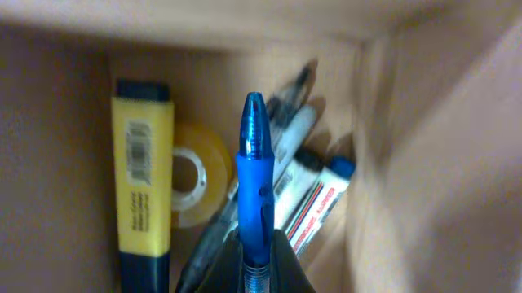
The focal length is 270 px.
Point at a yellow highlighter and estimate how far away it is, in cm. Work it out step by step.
Location: (143, 179)
Edge pixels: (116, 185), (171, 185)
Apparent size = 171 - 116 = 55 px
Actual size: about 2.4 cm
Distance = focal length * actual size / apparent size = 270 * 2.4 / 55 = 11.8 cm
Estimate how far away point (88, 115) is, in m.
0.125
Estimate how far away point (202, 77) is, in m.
0.140
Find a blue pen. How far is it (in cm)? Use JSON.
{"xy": [254, 179], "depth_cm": 7.7}
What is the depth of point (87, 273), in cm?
12.4
